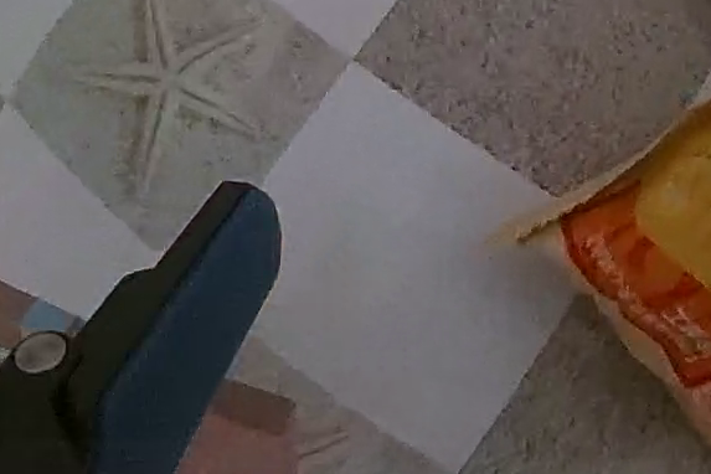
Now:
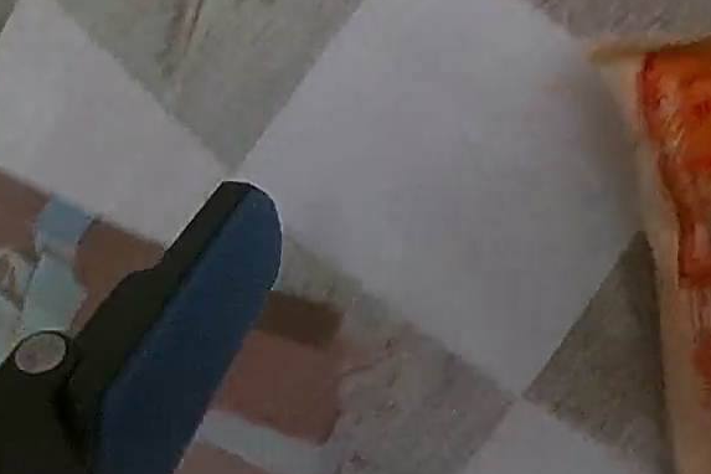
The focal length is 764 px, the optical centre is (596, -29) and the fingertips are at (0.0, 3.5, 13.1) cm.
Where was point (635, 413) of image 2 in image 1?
out of view
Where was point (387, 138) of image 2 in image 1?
[327, 249]
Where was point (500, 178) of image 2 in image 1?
[430, 285]
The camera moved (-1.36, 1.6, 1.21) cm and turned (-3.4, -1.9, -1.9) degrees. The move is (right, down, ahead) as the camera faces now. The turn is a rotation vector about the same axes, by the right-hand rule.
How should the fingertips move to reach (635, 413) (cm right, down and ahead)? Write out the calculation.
Same point in image 1: out of view, so can't triangulate
Estimated depth ≈ 12.4 cm
Right of the camera ≈ 0.7 cm
Down from the camera ≈ 8.2 cm
Offset = (right, down, depth) - fingertips = (0.7, 8.2, 12.4) - (0.0, 3.5, 13.1) = (0.7, 4.7, -0.7) cm
If I closed now, would that point be between the fingertips? no
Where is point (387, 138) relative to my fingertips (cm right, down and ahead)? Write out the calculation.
Same point in image 1: (327, 249)
Lens distortion: too large to triangulate
Estimated depth ≈ 13.6 cm
Right of the camera ≈ -3.9 cm
Down from the camera ≈ 3.1 cm
Offset = (right, down, depth) - fingertips = (-3.9, 3.1, 13.6) - (0.0, 3.5, 13.1) = (-3.9, -0.4, 0.5) cm
If I closed now, would that point be between the fingertips? maybe
